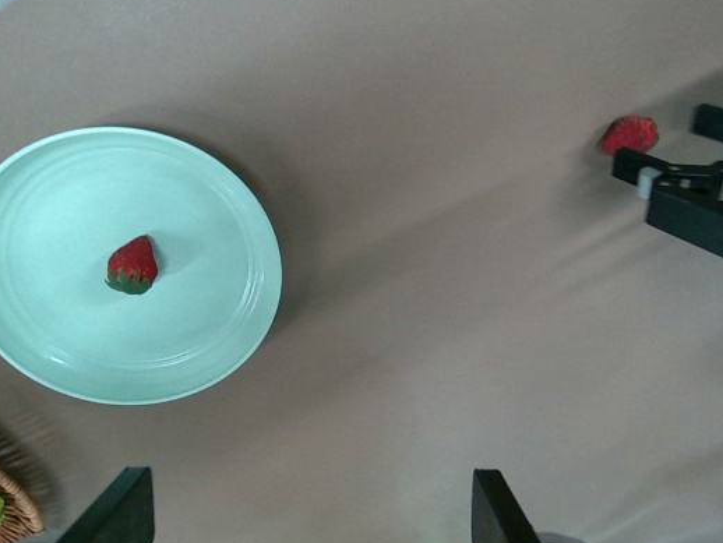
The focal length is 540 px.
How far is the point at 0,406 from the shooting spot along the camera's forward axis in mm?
390

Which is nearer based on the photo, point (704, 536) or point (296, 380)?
point (296, 380)

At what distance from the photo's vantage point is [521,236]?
44.1 centimetres

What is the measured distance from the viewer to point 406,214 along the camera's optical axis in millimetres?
408

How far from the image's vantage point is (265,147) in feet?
1.190

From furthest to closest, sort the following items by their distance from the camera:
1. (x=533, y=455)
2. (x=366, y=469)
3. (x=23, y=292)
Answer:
(x=533, y=455), (x=366, y=469), (x=23, y=292)

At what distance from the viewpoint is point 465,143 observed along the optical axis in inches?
15.62

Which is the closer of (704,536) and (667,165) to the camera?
(667,165)

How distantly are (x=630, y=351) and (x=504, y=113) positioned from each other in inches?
10.95

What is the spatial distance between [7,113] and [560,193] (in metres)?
0.390

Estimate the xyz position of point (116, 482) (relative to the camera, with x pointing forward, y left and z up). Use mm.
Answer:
(136, 63, -54)

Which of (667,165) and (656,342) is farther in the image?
(656,342)

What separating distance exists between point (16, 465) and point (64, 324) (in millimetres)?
138

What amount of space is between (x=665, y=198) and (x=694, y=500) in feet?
1.598

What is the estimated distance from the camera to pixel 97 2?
1.006ft

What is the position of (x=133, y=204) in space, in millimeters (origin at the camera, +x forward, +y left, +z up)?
(352, 150, 44)

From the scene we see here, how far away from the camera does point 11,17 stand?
0.300 metres

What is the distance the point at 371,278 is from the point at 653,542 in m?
0.539

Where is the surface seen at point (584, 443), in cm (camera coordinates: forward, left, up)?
(56.1, -23.0, -17.8)

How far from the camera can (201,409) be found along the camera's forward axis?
17.04 inches

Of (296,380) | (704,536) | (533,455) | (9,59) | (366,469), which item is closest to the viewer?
(9,59)

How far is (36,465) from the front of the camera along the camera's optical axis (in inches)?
16.40

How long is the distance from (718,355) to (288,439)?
443 mm
